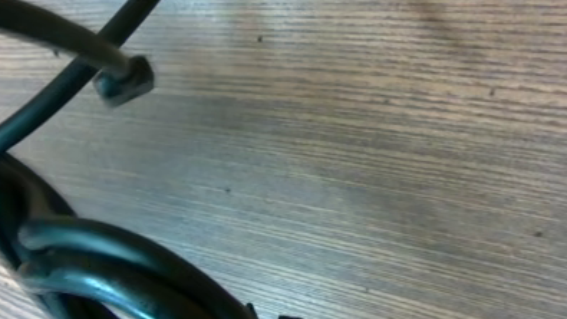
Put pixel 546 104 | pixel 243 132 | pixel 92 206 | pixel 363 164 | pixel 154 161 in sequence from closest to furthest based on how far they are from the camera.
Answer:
pixel 546 104
pixel 363 164
pixel 243 132
pixel 154 161
pixel 92 206

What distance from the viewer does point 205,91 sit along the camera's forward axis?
22.5cm

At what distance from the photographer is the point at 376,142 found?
0.196 meters

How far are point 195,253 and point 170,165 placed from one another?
0.049m

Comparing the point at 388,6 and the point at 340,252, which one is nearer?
the point at 388,6

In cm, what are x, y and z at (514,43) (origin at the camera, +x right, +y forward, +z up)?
(8.3, 17.0, 4.1)

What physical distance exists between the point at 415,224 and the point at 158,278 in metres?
0.141

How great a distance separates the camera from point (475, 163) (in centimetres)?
18.2

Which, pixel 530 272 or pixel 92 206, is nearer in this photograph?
pixel 530 272

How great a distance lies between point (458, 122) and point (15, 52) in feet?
0.821

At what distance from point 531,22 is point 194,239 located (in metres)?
0.181

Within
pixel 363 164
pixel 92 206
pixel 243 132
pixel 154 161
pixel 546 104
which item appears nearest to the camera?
pixel 546 104

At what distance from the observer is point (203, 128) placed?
0.754ft

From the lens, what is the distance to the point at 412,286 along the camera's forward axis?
0.202 m

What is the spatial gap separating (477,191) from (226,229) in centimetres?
11.9

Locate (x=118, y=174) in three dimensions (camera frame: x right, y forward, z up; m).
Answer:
(-0.093, 0.258, -0.008)

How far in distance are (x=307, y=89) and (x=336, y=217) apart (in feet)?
0.191

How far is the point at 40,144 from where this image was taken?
0.915ft

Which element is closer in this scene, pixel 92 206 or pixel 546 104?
pixel 546 104

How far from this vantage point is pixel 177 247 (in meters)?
0.251

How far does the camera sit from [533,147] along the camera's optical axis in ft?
0.569

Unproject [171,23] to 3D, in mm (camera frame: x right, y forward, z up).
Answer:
(-54, 226, 66)

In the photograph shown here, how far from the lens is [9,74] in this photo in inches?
10.98
